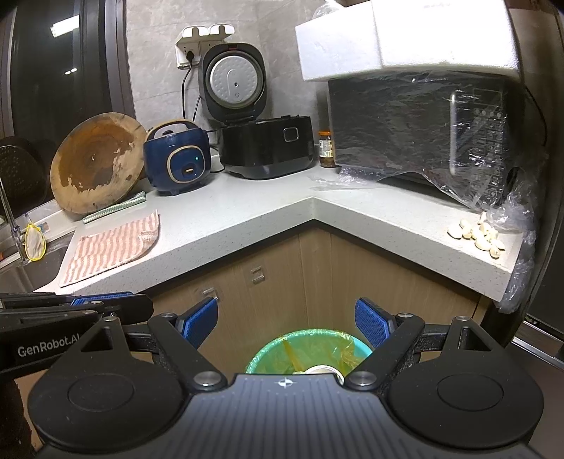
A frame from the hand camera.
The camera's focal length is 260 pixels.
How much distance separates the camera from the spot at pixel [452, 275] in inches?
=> roughly 13.9 inches
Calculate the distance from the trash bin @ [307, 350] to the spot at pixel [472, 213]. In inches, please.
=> roughly 21.3 inches
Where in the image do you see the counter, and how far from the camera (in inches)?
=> [247, 215], 20.6 inches
